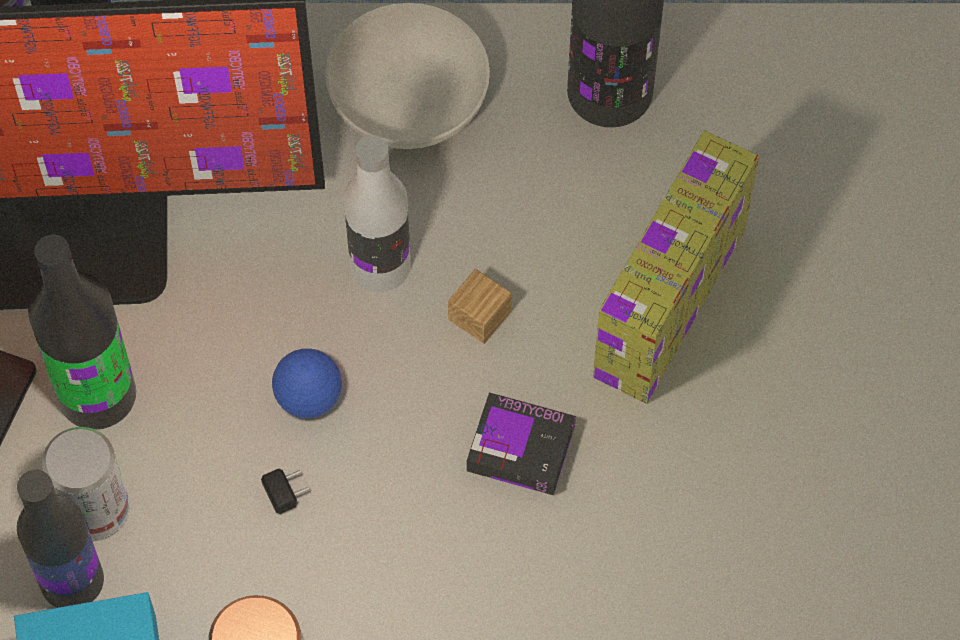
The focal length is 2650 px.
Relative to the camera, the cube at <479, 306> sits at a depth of 255 cm.
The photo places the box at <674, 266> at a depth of 245 cm.
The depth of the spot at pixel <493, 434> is 251 cm.
